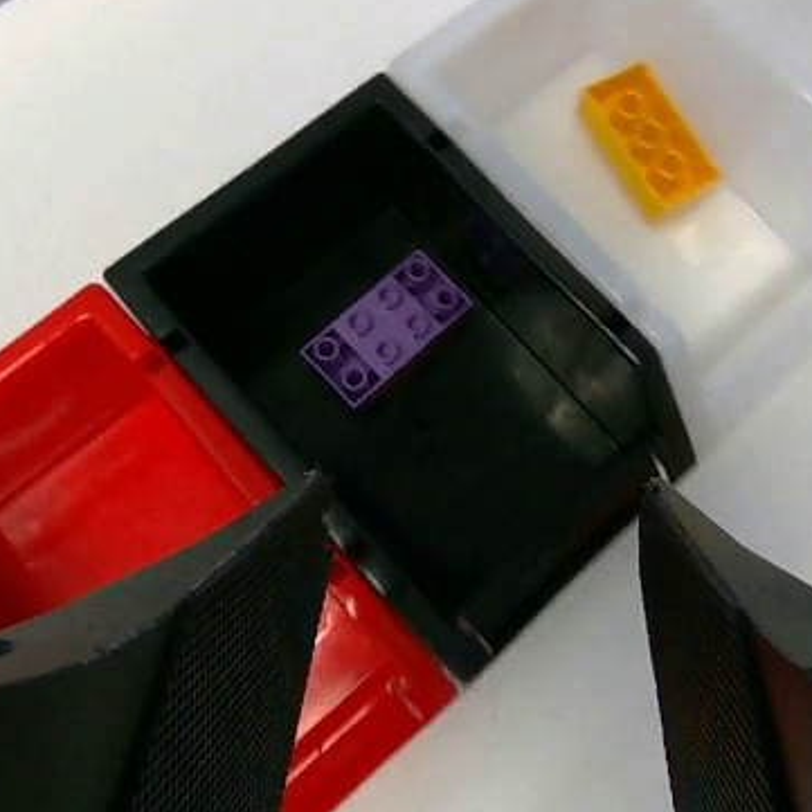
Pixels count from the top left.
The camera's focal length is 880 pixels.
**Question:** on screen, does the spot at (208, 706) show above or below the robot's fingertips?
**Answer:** Below

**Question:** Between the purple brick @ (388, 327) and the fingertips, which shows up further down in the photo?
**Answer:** The fingertips

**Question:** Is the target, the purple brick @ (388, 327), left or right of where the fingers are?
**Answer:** Left

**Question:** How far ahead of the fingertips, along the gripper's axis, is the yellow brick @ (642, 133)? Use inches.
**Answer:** 9.7in

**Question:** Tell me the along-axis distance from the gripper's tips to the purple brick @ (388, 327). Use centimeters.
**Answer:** 15.7cm

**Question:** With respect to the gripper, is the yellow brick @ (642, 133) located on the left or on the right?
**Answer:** Right

